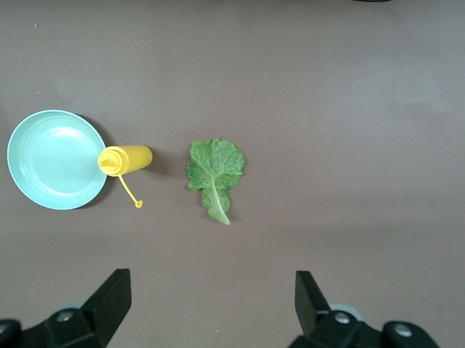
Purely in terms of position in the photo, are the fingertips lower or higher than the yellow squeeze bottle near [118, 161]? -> lower
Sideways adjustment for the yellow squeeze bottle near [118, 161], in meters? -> 0.162 to the left
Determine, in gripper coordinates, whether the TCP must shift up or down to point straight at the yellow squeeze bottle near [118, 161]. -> up
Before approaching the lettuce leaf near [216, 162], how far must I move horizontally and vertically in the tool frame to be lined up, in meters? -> 0.020 to the left, 0.038 up
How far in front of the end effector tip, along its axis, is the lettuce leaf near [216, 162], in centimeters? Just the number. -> 40.3
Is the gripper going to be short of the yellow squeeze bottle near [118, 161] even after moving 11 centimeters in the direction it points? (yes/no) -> yes
